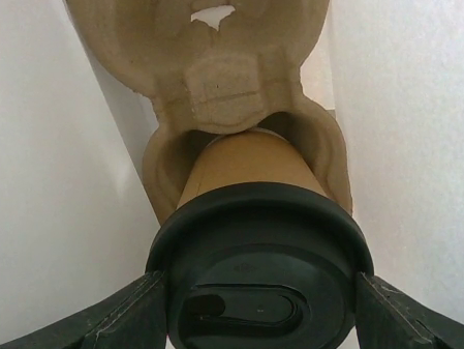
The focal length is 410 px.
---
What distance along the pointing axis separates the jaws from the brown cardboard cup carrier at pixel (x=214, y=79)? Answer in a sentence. In the pointing direction, the distance still to close between the jaws and the brown cardboard cup carrier at pixel (x=214, y=79) is 3.7 inches.
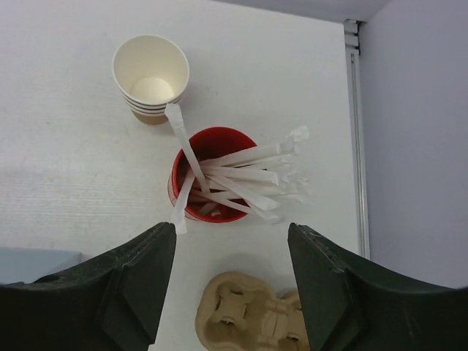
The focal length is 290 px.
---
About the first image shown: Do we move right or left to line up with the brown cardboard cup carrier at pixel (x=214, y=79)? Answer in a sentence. The side of the gripper that the brown cardboard cup carrier at pixel (x=214, y=79) is on is the left.
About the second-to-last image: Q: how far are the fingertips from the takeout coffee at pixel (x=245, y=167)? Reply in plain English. Distance from the fingertips to the takeout coffee at pixel (x=245, y=167): 1.7 inches.
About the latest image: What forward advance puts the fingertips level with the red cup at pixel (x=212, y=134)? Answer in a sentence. Moving straight along its axis, the tool tip reaches the level of the red cup at pixel (x=212, y=134) after 6.7 inches.
